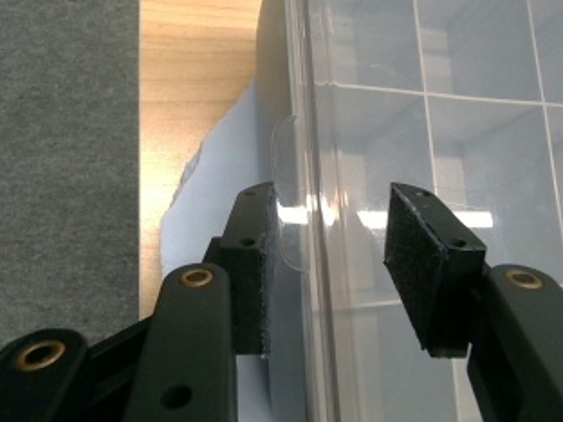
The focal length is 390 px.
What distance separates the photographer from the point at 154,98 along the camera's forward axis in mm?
206

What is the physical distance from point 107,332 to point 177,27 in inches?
28.03

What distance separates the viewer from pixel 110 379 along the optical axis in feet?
0.211

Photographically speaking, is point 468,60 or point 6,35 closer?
point 468,60

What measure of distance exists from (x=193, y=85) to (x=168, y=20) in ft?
0.129

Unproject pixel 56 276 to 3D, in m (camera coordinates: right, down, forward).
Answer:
(-0.435, 0.128, 0.765)

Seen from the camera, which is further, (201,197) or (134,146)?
(134,146)

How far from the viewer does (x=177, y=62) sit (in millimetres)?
211

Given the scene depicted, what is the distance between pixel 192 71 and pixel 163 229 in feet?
0.297

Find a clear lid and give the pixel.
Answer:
(489,130)

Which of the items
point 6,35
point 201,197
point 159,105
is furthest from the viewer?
point 6,35

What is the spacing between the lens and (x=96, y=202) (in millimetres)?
803

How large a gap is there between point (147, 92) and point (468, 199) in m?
0.181

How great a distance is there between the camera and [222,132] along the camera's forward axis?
193 mm

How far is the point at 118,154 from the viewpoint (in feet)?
2.713

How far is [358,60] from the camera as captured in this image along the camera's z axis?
20.6 centimetres

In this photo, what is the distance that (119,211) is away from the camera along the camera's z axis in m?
0.810

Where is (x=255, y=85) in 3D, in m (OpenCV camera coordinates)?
(-0.013, -0.062, 0.193)
